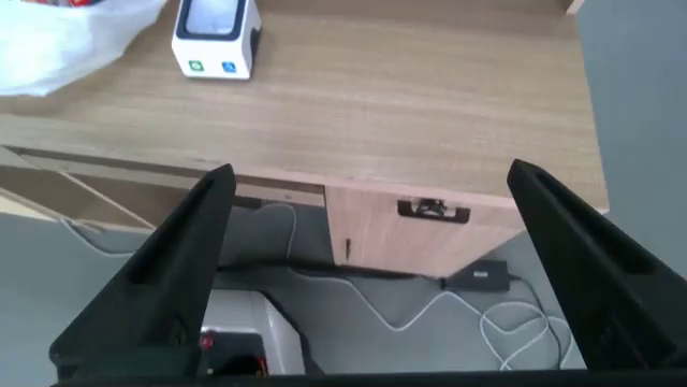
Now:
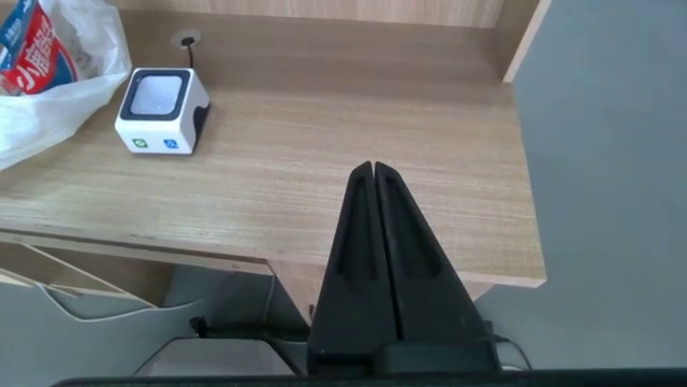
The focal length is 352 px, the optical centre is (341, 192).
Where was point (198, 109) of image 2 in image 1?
[253, 31]
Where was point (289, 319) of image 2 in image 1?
[313, 256]
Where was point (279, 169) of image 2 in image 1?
[340, 97]
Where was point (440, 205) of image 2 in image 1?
[504, 138]
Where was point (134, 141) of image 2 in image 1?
[190, 63]
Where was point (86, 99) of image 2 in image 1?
[136, 16]
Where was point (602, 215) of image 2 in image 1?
[619, 166]
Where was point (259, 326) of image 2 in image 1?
[284, 263]
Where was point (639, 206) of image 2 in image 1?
[656, 159]
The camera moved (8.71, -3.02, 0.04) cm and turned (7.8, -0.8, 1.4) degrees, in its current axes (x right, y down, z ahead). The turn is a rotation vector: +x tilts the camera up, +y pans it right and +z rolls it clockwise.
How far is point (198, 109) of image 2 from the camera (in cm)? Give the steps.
Same point in image 1: (253, 31)
Lens distortion: small
With the camera's turn undone = (253, 31) rotated by (-7.8, 0.8, -1.4) degrees = (259, 88)
Disparity in x = 259 - 198 = 61 px
Pixels from centre = 259 - 341 = -82 px
Depth = (focal length * move right - pixels from centre * move ahead) / disparity = (352 * 8.71 - (-82) * 0.04) / 61 = (3065.92 - (-3.28)) / 61 = 3069.2 / 61 = 50.3 cm
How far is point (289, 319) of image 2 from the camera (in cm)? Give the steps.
Same point in image 1: (313, 256)
Lens distortion: small
With the camera's turn undone = (313, 256) rotated by (-7.8, 0.8, -1.4) degrees = (319, 308)
Disparity in x = 319 - 289 = 30 px
Pixels from centre = 319 - 341 = -22 px
Depth = (focal length * move right - pixels from centre * move ahead) / disparity = (352 * 8.71 - (-22) * 0.04) / 30 = (3065.92 - (-0.88)) / 30 = 3066.8 / 30 = 102.2 cm
